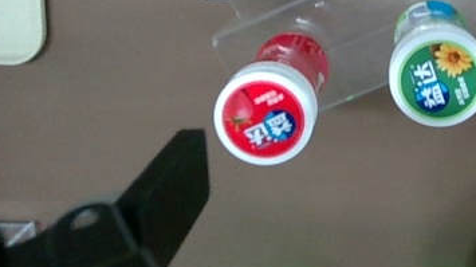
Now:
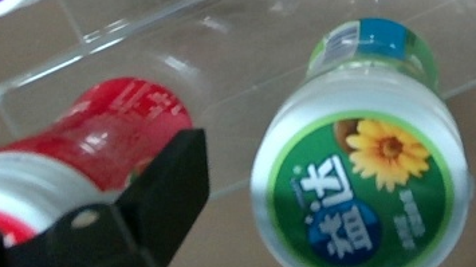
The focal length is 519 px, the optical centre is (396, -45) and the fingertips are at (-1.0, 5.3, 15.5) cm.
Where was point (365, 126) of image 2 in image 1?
[443, 47]
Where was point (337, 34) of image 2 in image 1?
[413, 9]
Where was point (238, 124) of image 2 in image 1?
[351, 59]
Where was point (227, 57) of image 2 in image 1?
[345, 22]
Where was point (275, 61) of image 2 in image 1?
[373, 25]
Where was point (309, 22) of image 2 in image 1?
[394, 3]
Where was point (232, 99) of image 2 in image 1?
[349, 45]
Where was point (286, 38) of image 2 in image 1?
[379, 11]
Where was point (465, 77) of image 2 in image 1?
out of view
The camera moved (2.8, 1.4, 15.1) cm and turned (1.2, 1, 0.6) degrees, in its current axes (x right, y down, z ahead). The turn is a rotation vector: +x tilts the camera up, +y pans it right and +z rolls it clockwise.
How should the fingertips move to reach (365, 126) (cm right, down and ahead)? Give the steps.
Match in image 1: (443, 47)
Lens distortion: small
Without the rotation = (443, 47) rotated by (-1.2, -1, -0.6) degrees = (435, 58)
Shift in x = 435 - 365 = 70 px
Pixels from centre = 435 - 396 = 39 px
Depth = (focal length * move right - pixels from centre * move ahead) / shift = (519 * 2.8 - 39 * 15.1) / 70 = (1453.2 - 588.9) / 70 = 864.3 / 70 = 12.3 cm
Right of the camera = (x - centre x) * depth / focal length = (365 - 396) * 12.3 / 519 = -0.7 cm
Down from the camera = (y - centre y) * depth / focal length = (126 - (-45)) * 12.3 / 519 = 4.1 cm
Offset = (right, down, depth) - fingertips = (-0.7, 4.1, 12.3) - (-1.0, 5.3, 15.5) = (0.3, -1.2, -3.2) cm
Is that point where the fingertips would close? maybe
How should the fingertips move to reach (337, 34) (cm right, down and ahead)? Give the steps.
Match in image 1: (413, 9)
Lens distortion: small
Without the rotation = (413, 9) rotated by (-1.2, -1, -0.6) degrees = (405, 20)
Shift in x = 405 - 337 = 68 px
Pixels from centre = 405 - 396 = 9 px
Depth = (focal length * move right - pixels from centre * move ahead) / shift = (519 * 2.8 - 9 * 15.1) / 68 = (1453.2 - 135.9) / 68 = 1317.3 / 68 = 19.4 cm
Right of the camera = (x - centre x) * depth / focal length = (337 - 396) * 19.4 / 519 = -2.2 cm
Down from the camera = (y - centre y) * depth / focal length = (34 - (-45)) * 19.4 / 519 = 3.0 cm
Offset = (right, down, depth) - fingertips = (-2.2, 3.0, 19.4) - (-1.0, 5.3, 15.5) = (-1.2, -2.3, 3.9) cm
Is that point where the fingertips would close? no
